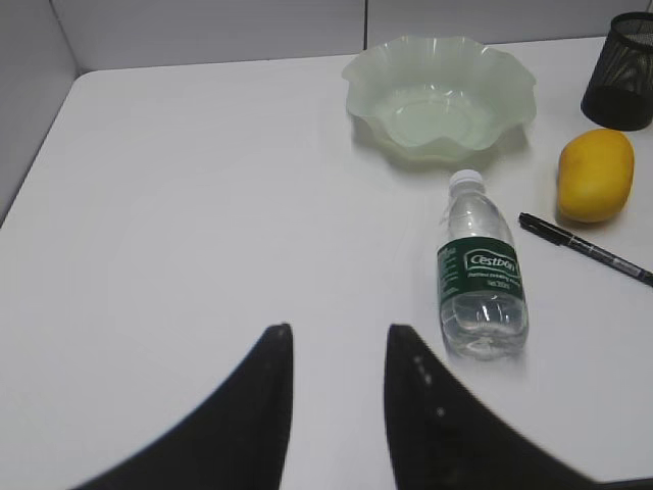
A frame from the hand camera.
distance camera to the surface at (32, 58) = 23 inches
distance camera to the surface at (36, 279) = 18 inches
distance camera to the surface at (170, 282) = 17 inches
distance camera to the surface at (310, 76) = 26 inches
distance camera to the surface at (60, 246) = 19 inches
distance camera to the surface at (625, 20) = 21 inches
